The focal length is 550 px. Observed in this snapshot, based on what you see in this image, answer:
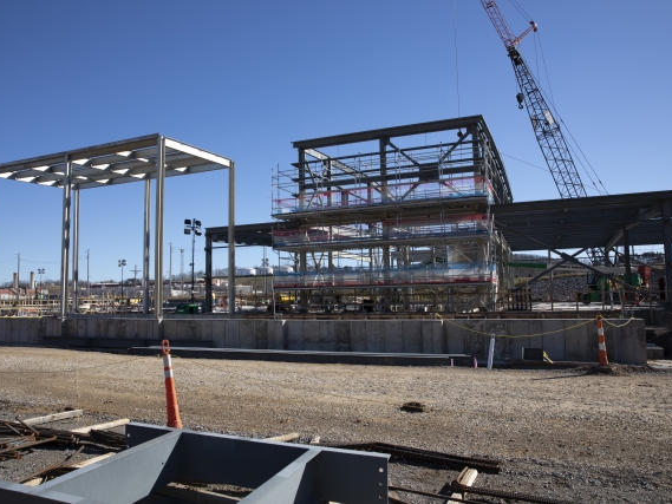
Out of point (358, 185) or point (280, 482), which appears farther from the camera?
point (358, 185)

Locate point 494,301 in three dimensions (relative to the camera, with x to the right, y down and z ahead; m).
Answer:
(8.22, 2.58, 28.61)

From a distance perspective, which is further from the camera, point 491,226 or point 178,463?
point 491,226

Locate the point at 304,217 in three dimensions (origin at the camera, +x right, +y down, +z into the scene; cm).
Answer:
(-202, -216, 3447)

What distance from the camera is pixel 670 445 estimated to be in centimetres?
635

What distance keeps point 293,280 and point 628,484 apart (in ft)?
91.8

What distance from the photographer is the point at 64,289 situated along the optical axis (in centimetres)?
2832

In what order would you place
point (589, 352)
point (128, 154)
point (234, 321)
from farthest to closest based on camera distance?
1. point (128, 154)
2. point (234, 321)
3. point (589, 352)

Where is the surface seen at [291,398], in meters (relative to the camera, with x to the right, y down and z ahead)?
(-0.80, 2.60, 9.70)

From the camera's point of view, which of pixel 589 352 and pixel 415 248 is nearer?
pixel 589 352

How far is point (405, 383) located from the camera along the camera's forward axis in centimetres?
1144

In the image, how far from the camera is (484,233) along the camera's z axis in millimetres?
28915

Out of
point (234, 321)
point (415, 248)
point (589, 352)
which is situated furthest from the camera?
point (415, 248)

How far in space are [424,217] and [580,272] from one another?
54.2 metres

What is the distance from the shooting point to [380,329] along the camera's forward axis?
1758 cm

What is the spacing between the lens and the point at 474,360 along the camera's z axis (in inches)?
576

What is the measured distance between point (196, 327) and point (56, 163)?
50.2ft

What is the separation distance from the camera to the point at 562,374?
12.5m

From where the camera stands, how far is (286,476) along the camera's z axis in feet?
11.0

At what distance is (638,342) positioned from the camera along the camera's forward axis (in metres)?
14.3

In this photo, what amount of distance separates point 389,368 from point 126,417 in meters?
7.45

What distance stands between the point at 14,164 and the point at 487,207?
86.9 ft

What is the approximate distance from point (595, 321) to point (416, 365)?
4881 mm
